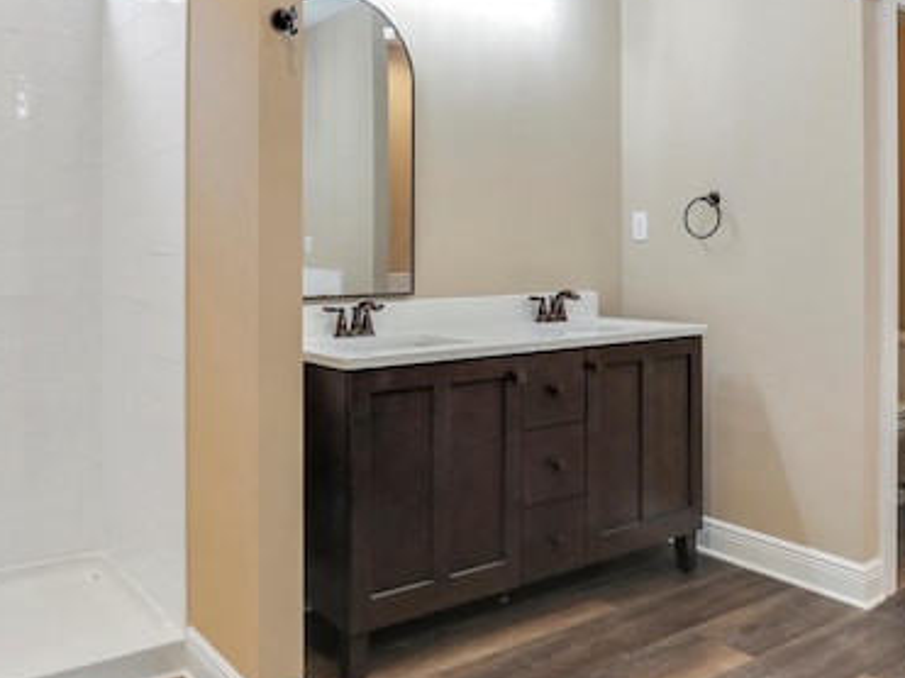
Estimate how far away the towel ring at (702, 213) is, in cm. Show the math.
Opposite edges: (703, 193), (703, 241)
Real size ≈ 18.8 cm
Size in pixels = 241 - 193 = 48 px
Focal length ≈ 880 px
Depth = focal length · real size / size in pixels = 880 · 18.8 / 48 = 344.7 cm
